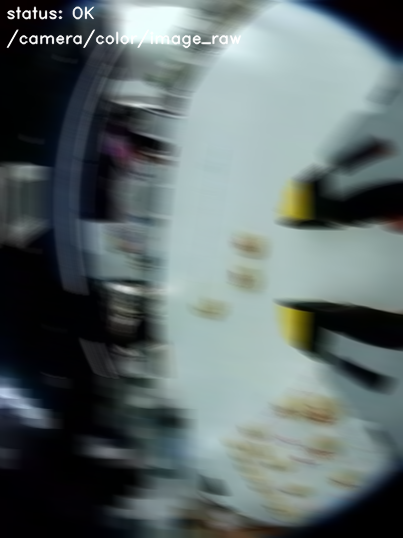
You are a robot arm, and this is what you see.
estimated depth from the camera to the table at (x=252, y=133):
17.0 centimetres
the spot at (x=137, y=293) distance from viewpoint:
491.9 centimetres
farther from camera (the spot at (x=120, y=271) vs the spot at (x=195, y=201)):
the spot at (x=120, y=271)
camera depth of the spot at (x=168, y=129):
156.4 centimetres
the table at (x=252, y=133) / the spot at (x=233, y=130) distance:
5.5 centimetres
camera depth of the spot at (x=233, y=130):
20.7 centimetres
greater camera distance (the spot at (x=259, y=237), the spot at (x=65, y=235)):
the spot at (x=65, y=235)
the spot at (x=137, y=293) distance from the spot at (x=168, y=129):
438.2 centimetres
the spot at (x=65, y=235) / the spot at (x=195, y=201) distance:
399.1 centimetres
